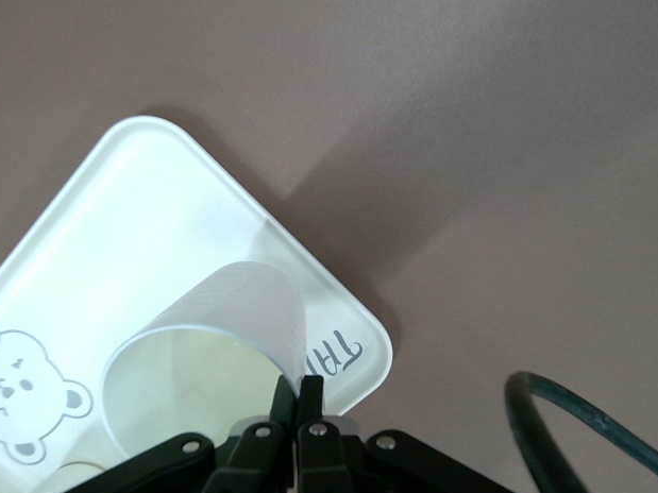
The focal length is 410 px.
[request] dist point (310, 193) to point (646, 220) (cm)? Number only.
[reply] 19.6
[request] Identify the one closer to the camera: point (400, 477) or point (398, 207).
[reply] point (400, 477)
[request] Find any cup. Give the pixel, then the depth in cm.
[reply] (207, 341), 20.7 cm
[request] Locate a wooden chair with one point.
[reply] Wooden chair not visible
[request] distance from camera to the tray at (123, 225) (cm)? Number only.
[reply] 25.4
